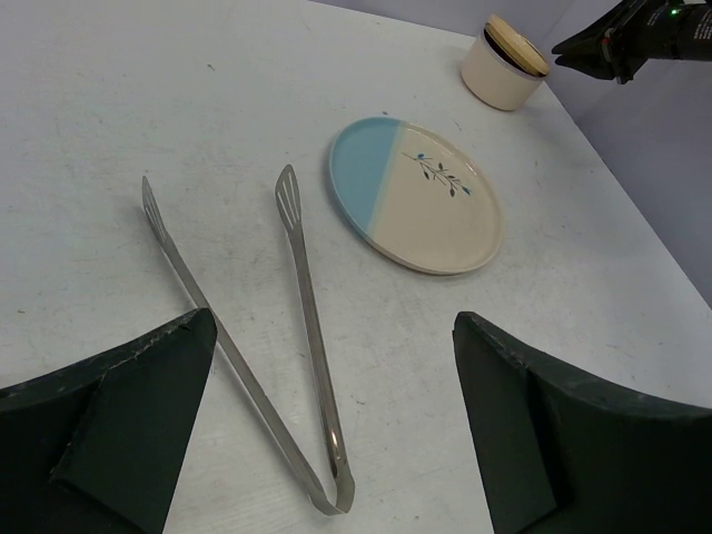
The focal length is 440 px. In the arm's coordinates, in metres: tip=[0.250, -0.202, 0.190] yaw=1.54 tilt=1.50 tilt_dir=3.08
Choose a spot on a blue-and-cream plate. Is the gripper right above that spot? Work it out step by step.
Blue-and-cream plate: at (414, 195)
Where the gripper would land: (233, 441)
Gap right in the image ≈ 0.148 m
Gap up in the image ≈ 0.262 m
Image right, in the arm's axes = (cos(yaw), sin(yaw)) = (cos(1.54), sin(1.54)) = (0.031, 1.000)
Image up, in the arm's axes = (-sin(yaw), cos(yaw)) = (-1.000, 0.031)
Move = gap right × image right + gap up × image up = 0.148 × (0.031, 1.000) + 0.262 × (-1.000, 0.031) = (-0.257, 0.156) m
New position = tip + move = (0.250, -0.202) + (-0.257, 0.156) = (-0.007, -0.046) m
Length of the move = √((-0.257)² + 0.156²) = 0.301 m
Lined up (within 0.02 m)? 0.301 ≥ 0.02, so no
